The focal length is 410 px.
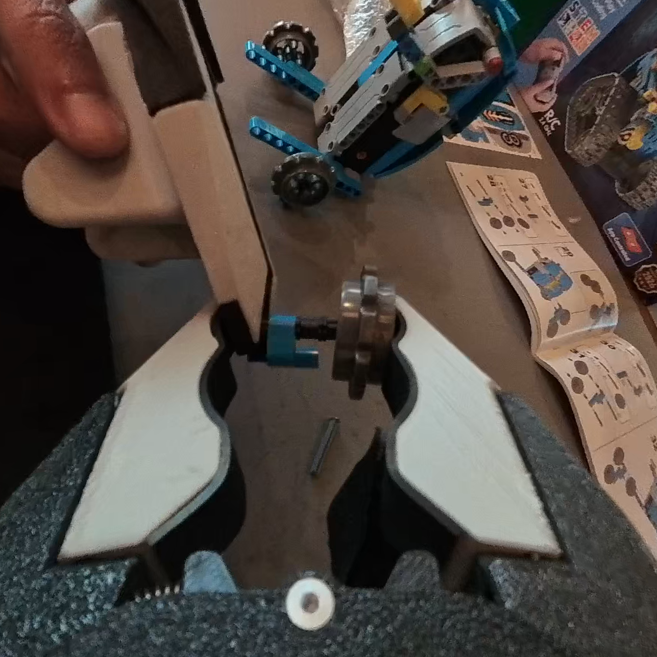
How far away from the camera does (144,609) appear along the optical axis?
0.161ft

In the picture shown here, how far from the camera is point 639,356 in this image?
379 millimetres

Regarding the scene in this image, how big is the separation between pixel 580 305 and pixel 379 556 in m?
0.276

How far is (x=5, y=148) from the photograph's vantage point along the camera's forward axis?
0.435ft

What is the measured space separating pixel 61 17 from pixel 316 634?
146mm

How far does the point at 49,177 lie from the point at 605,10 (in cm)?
53.2

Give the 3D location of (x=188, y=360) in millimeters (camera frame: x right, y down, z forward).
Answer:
(-35, 8, 99)

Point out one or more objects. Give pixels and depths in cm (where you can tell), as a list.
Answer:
- partly built model (403, 63)
- grey toothed wheel (364, 331): 11.2 cm
- open instruction booklet (568, 328): 34.4 cm
- small grey rod (324, 445): 21.0 cm
- black axle (316, 328): 12.1 cm

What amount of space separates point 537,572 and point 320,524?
156mm

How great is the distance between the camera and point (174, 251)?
0.140 m

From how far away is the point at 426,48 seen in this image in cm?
22.2

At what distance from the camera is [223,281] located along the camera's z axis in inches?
4.38

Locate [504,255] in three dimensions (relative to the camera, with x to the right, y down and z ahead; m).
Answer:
(0.142, -0.059, 0.344)

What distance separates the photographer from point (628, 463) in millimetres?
325

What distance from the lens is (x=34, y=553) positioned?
0.058 m
